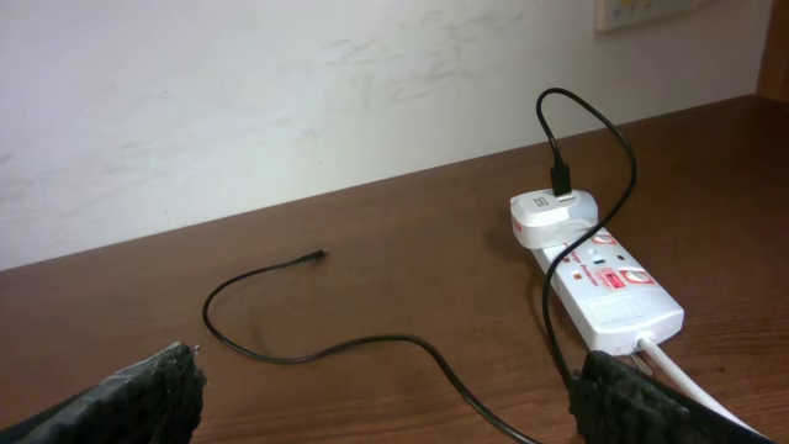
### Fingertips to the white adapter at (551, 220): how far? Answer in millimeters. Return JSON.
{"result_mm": 283}

